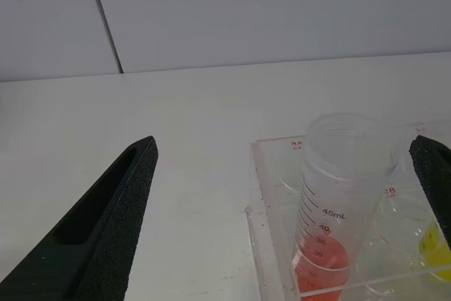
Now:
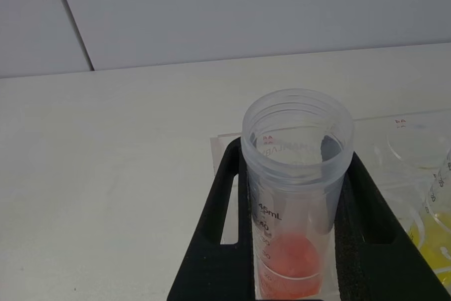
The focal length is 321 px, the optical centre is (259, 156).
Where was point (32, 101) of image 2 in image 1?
[65, 101]
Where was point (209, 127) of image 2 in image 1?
[232, 129]
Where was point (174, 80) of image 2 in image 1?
[198, 84]
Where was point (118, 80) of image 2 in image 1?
[145, 82]
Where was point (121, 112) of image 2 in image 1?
[149, 113]
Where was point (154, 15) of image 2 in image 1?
[182, 22]
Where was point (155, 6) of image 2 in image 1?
[183, 14]
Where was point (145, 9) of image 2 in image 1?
[174, 17]
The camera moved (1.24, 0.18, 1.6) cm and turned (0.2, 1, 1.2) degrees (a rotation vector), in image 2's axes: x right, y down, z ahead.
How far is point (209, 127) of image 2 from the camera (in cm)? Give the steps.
Same point in image 1: (232, 129)
Lens distortion: small
With the camera's turn undone = (232, 129) rotated by (-0.2, -1, -1.2) degrees = (226, 131)
Disparity in x = 226 - 209 = 17 px
Pixels from centre = 226 - 259 = -33 px
Depth = (focal length * move right - pixels from centre * move ahead) / disparity = (321 * 1.24 - (-33) * 1.6) / 17 = (398.04 - (-52.8)) / 17 = 450.84 / 17 = 26.5 cm
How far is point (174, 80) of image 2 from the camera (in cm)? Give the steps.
Same point in image 1: (198, 84)
Lens distortion: small
With the camera's turn undone = (198, 84) rotated by (-0.2, -1, -1.2) degrees = (191, 86)
Disparity in x = 191 - 174 = 17 px
Pixels from centre = 191 - 259 = -68 px
Depth = (focal length * move right - pixels from centre * move ahead) / disparity = (321 * 1.24 - (-68) * 1.6) / 17 = (398.04 - (-108.8)) / 17 = 506.84 / 17 = 29.8 cm
